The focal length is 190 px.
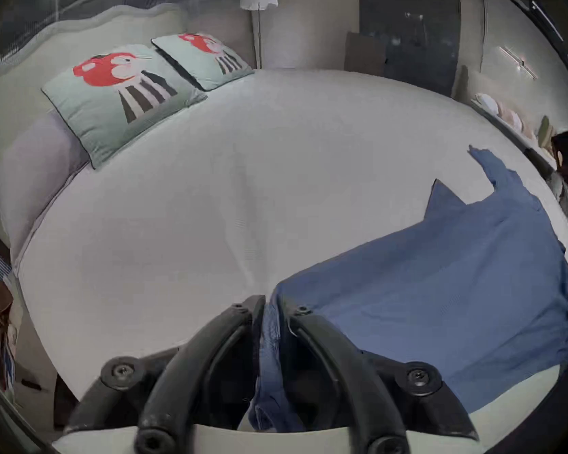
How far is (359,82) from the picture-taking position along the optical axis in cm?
63.2

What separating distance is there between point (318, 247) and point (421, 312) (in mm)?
105

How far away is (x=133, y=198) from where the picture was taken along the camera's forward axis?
0.210m

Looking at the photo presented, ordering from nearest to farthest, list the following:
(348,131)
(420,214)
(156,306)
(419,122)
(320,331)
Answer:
(320,331), (156,306), (420,214), (348,131), (419,122)

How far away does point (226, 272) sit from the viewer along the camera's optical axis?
0.151 metres

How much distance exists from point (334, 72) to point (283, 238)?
1.107m

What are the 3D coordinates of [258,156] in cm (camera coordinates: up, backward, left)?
(9.6, -24.9, 3.4)

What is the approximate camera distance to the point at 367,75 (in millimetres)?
817

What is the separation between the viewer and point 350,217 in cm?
17.6

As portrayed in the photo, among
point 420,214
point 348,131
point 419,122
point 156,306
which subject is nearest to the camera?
point 156,306

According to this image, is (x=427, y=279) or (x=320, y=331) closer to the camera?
(x=320, y=331)

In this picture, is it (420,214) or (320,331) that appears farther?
(420,214)

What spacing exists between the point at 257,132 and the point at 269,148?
2.51 inches

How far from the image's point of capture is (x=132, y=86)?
0.298 meters

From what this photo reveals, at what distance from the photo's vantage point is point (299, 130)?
0.296 m

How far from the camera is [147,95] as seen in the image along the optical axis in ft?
1.078

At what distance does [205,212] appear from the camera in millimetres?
190

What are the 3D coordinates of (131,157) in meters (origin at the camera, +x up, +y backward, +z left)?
(0.134, -0.288, 0.300)

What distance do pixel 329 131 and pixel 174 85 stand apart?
46.0 cm

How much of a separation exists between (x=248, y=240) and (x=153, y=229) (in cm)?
10.9

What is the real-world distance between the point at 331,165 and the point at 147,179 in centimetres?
26.0

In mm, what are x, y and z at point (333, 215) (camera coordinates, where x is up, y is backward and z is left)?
(11, -181, -48)

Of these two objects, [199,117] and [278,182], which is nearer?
[278,182]
